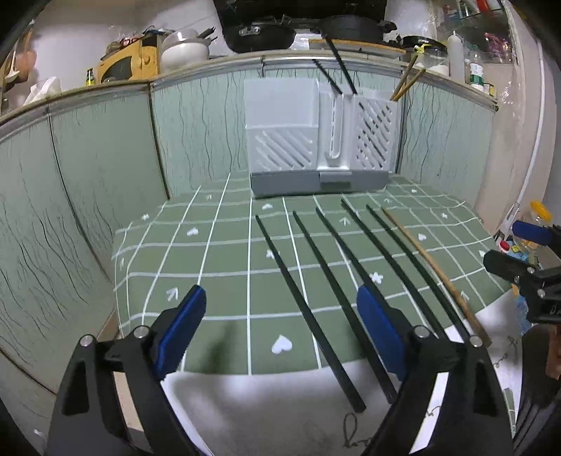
Measured in 3D, the distance from the spot at (383, 284) to the spot at (252, 276) is 12.3 cm.
Measured in 3D, the distance from the spot at (450, 292) to the spot at (262, 100) is 33.5 cm.
Measured in 3D, the distance from the spot at (372, 372) to the spot at (312, 103) is 31.7 cm.
The photo places the spot at (312, 103) at a depth of 26.4 cm.
When the spot at (372, 372) and the spot at (383, 284) are compared by distance to the camera, the closer is the spot at (372, 372).
When the spot at (262, 100) and the spot at (252, 276) are compared by camera distance, the farther is the spot at (262, 100).
